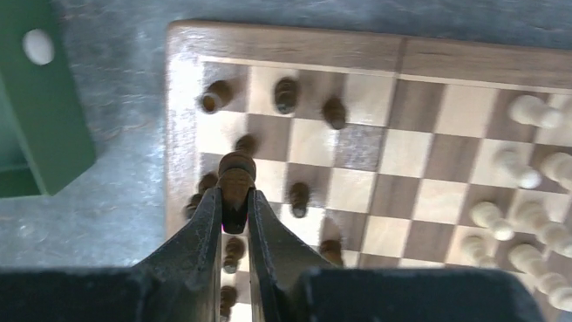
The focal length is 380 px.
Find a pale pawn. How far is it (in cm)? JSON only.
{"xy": [487, 217], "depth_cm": 23.4}
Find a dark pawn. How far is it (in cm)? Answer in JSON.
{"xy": [287, 86], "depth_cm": 22.7}
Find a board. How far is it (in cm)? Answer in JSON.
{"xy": [398, 172], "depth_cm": 24.4}
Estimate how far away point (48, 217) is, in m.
0.326
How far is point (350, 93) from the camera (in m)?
0.231
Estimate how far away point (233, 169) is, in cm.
15.6
